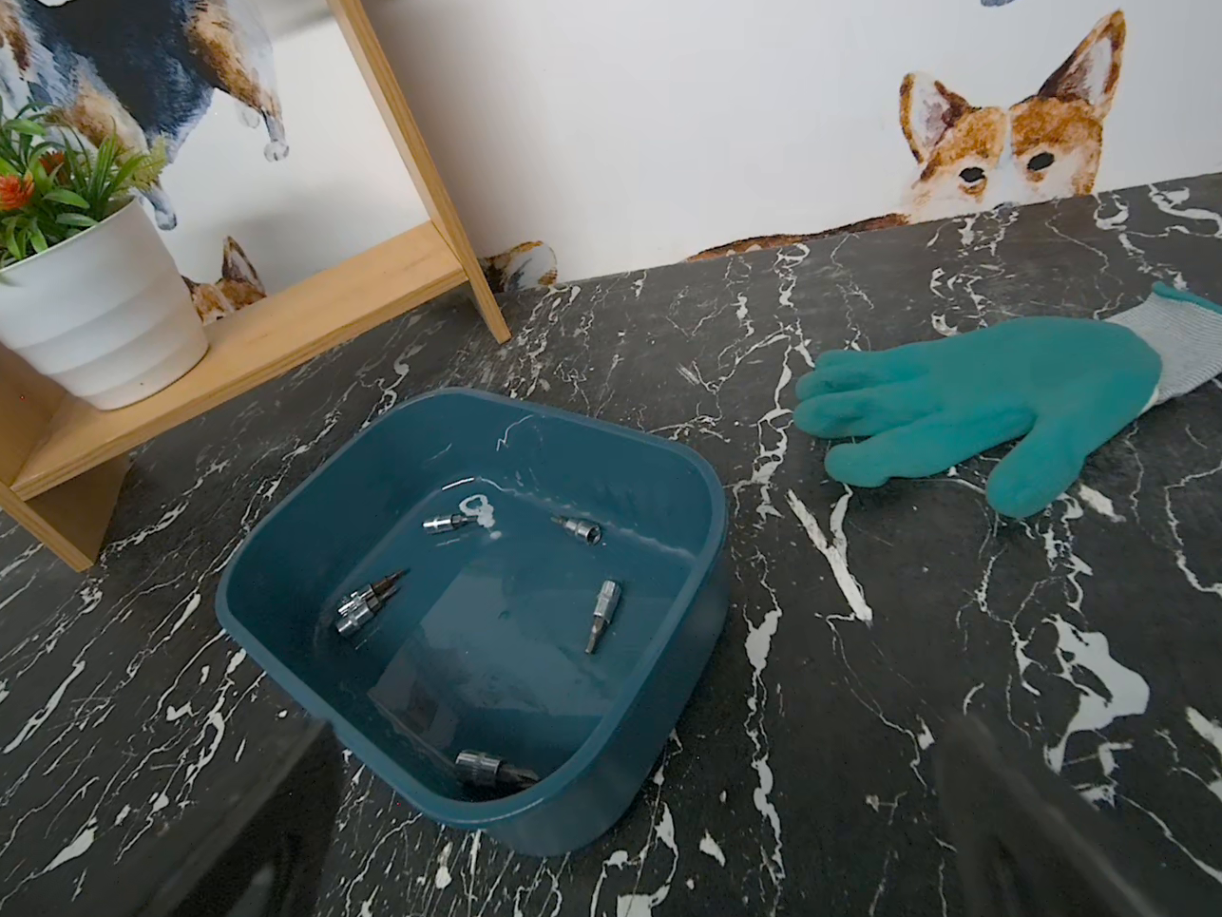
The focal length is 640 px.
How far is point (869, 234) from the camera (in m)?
0.52
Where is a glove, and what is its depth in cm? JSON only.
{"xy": [1052, 381], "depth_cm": 32.4}
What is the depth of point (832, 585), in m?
0.29
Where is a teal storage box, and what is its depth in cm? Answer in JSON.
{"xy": [469, 666], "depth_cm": 31.6}
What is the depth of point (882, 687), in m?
0.26
